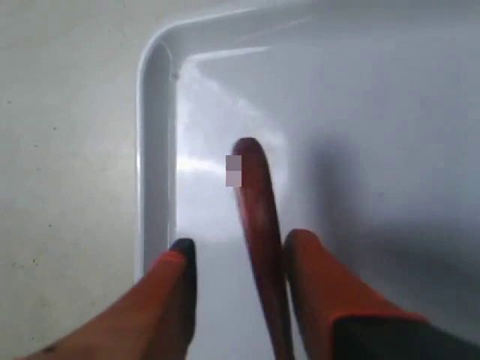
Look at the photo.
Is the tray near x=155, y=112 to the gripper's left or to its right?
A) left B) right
A
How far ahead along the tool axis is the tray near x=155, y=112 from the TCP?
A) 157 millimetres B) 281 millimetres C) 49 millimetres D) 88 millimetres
D
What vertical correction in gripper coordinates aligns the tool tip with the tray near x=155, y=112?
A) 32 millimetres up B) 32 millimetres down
A
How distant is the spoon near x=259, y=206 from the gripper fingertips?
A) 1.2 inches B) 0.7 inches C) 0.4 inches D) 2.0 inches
A
